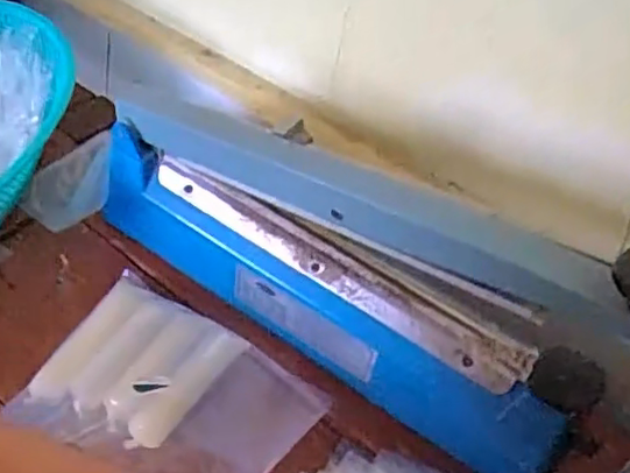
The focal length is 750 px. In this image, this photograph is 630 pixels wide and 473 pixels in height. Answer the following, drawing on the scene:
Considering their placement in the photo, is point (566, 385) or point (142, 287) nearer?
point (566, 385)

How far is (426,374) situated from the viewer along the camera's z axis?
514mm

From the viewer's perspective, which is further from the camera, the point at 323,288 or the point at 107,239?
the point at 107,239

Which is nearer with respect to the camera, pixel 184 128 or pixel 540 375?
pixel 540 375

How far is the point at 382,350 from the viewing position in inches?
20.62

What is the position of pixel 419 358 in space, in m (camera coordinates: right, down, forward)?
(0.068, 0.082, 0.511)

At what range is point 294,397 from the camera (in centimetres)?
52.9

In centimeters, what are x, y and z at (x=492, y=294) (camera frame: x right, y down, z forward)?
(10.0, 3.4, 45.0)

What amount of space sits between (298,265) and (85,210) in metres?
0.21

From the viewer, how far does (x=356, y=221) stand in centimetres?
48.5

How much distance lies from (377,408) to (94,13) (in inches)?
21.06

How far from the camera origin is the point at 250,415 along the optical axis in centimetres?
51.1

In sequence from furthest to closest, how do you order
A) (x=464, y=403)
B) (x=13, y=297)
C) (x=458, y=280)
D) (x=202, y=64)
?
(x=202, y=64) > (x=13, y=297) > (x=464, y=403) > (x=458, y=280)

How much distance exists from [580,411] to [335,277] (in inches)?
6.83

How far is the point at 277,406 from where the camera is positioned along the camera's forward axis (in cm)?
52.2

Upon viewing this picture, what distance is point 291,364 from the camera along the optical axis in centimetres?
55.5

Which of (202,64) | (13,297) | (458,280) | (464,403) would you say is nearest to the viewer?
(458,280)

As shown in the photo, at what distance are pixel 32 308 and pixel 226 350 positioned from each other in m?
0.17

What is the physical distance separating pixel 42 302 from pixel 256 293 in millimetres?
178

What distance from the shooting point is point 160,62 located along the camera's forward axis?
776mm

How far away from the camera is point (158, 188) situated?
579mm

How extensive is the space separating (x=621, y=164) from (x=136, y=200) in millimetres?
358

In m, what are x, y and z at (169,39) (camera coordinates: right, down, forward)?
(-0.152, -0.205, 0.773)
